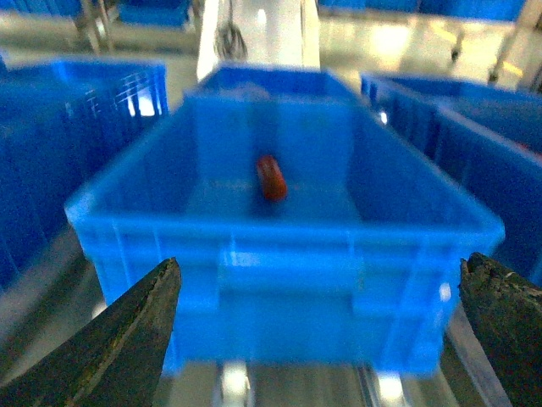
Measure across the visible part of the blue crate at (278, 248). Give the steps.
Real size: about 39.6 cm
Edges: (146, 135), (423, 373)
Apparent size = sqrt((423 - 146)^2 + (373 - 135)^2) = 365 px
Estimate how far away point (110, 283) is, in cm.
26.0
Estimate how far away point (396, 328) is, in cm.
28.4
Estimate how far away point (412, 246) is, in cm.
23.9
